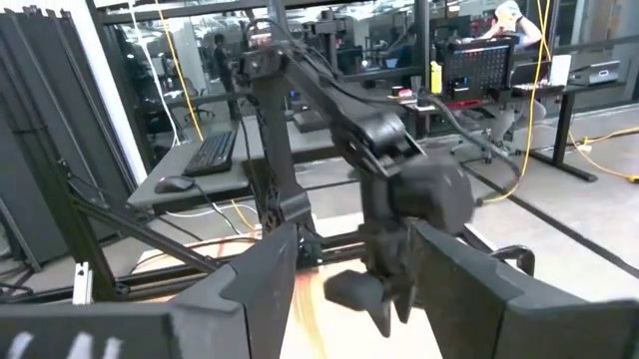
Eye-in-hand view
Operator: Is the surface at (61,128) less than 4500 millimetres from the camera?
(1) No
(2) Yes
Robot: (2)
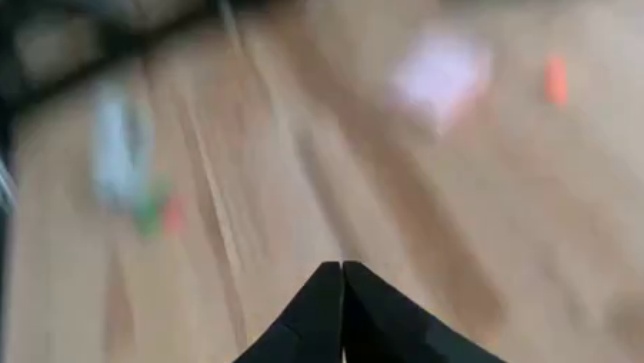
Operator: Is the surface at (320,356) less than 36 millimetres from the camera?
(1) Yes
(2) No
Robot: (2)
